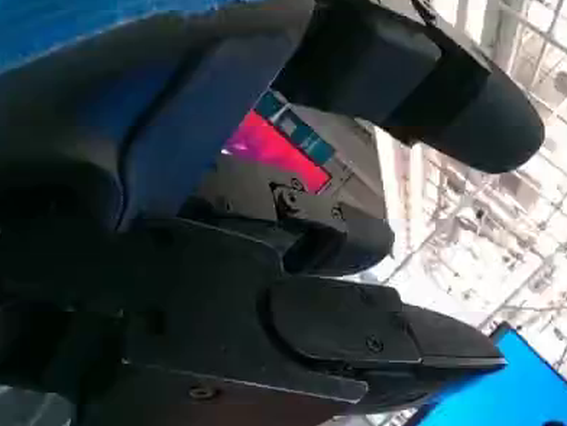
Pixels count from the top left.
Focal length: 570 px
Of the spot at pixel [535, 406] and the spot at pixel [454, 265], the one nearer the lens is the spot at pixel [535, 406].
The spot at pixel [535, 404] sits 3.3 feet from the camera.
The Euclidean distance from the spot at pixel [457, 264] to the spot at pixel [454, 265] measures 0.1 feet.
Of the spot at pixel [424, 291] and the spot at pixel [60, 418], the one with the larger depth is the spot at pixel [424, 291].
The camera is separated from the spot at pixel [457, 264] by 16.4 feet.
